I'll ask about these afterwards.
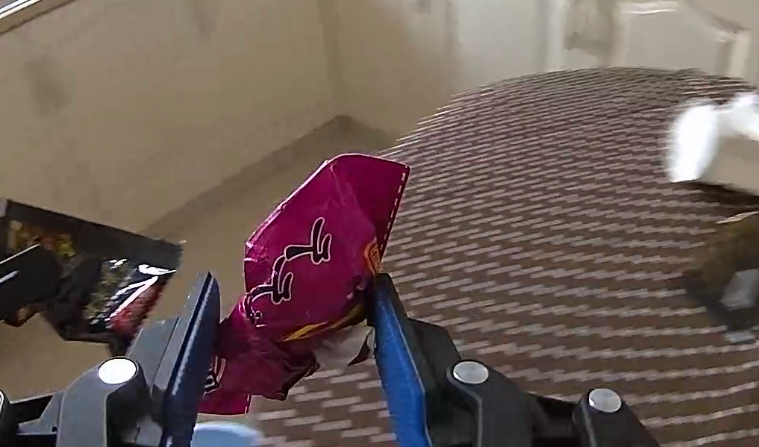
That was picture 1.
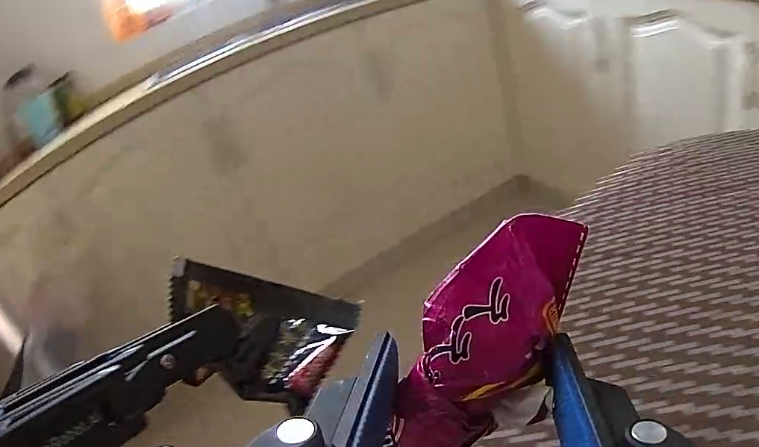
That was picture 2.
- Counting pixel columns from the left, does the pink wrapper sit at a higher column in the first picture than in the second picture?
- no
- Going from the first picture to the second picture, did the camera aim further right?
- no
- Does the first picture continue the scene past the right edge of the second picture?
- yes
